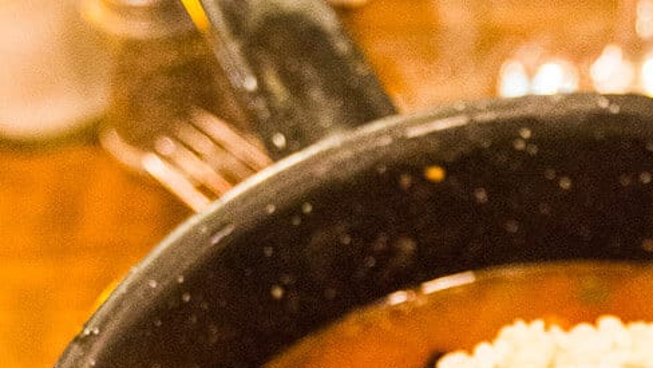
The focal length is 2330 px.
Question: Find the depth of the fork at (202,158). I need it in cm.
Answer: The fork at (202,158) sits about 63.0 centimetres away.

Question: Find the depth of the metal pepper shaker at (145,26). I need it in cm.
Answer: The metal pepper shaker at (145,26) sits about 61.7 centimetres away.

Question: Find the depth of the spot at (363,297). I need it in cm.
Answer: The spot at (363,297) sits about 55.3 centimetres away.

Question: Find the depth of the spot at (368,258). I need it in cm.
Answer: The spot at (368,258) sits about 54.3 centimetres away.

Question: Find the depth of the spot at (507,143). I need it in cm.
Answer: The spot at (507,143) sits about 52.6 centimetres away.

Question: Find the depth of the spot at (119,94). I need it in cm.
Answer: The spot at (119,94) sits about 63.4 centimetres away.

